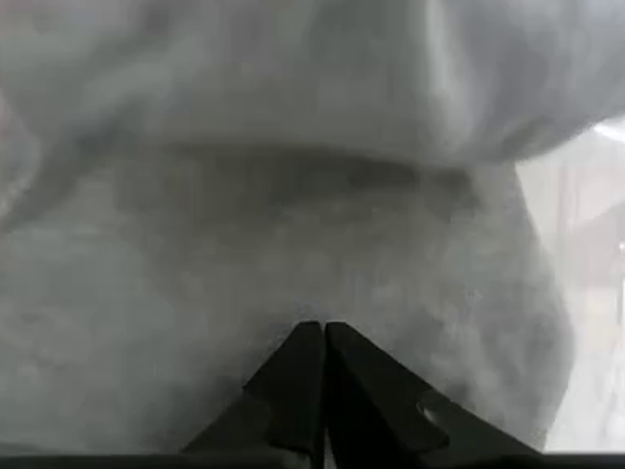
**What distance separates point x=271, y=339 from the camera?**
around 11.0 cm

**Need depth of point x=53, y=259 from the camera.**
around 10.4 cm

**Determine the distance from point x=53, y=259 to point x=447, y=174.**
around 9.5 cm

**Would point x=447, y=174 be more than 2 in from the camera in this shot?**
yes

